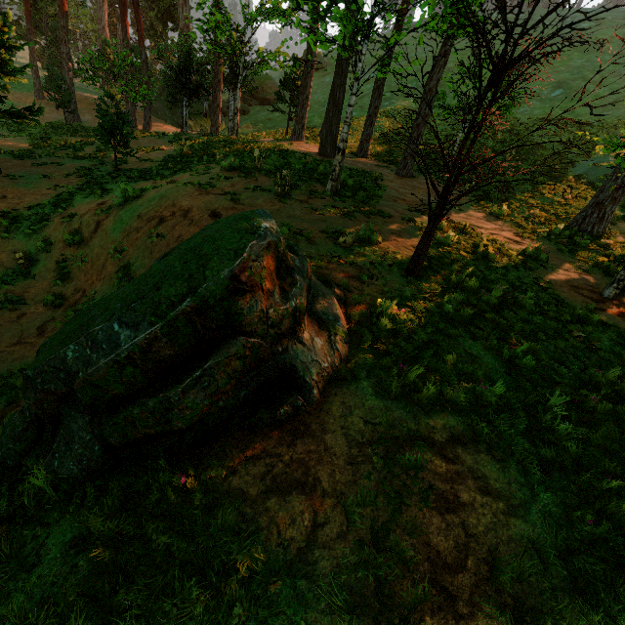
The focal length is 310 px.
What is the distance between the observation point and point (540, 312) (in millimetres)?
6359

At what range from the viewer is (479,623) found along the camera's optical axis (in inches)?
95.9

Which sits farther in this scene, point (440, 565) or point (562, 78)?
point (562, 78)

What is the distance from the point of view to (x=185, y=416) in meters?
3.18

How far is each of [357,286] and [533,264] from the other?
5.85m

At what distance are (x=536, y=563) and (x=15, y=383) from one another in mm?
9357

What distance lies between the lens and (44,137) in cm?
2144

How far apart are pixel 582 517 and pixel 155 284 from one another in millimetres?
4828

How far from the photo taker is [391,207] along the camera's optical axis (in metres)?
10.8

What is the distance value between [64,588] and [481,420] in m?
4.50

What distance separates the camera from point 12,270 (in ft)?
34.8

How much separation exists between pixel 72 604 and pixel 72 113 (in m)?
35.8

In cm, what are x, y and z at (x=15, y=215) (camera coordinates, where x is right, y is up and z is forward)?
(-1148, 375, 1206)

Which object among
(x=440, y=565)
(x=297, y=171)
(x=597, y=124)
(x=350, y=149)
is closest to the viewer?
(x=440, y=565)

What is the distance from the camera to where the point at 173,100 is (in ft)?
97.9

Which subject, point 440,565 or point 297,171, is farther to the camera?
point 297,171

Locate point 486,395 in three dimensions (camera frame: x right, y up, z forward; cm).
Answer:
(238, -112, 426)

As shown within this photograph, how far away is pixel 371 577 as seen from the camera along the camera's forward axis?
2535 millimetres

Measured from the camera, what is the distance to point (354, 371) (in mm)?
4281

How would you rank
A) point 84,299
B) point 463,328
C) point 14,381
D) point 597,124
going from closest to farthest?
point 463,328
point 14,381
point 84,299
point 597,124

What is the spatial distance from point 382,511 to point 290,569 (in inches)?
37.8

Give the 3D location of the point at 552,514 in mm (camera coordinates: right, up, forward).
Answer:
(2450, -2061, 3193)

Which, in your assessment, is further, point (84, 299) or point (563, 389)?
point (84, 299)
